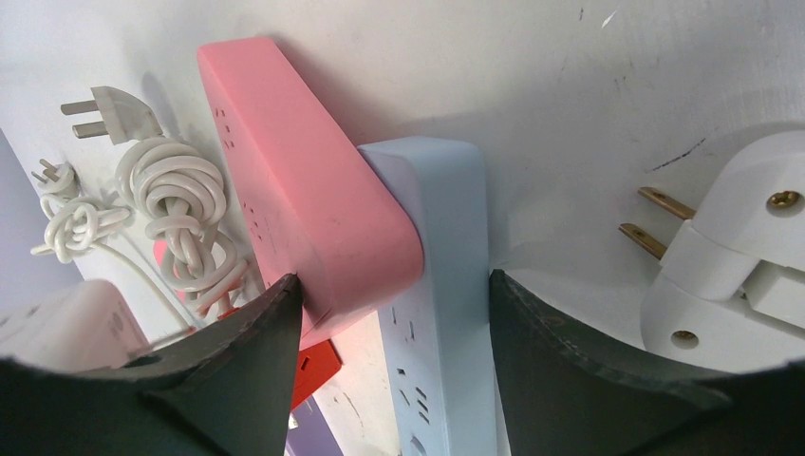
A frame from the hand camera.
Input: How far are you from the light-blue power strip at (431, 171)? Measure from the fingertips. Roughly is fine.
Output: around 5 cm
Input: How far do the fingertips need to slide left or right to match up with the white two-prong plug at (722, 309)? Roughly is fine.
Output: right: 8 cm
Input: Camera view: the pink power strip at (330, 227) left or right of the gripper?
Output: left
